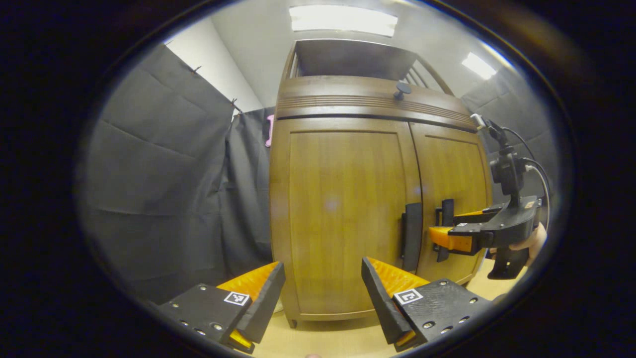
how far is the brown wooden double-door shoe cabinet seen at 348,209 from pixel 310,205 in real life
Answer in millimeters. Just about 58 mm.
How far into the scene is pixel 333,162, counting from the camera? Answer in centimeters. Approximately 25.0 cm.
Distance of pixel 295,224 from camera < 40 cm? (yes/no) Yes
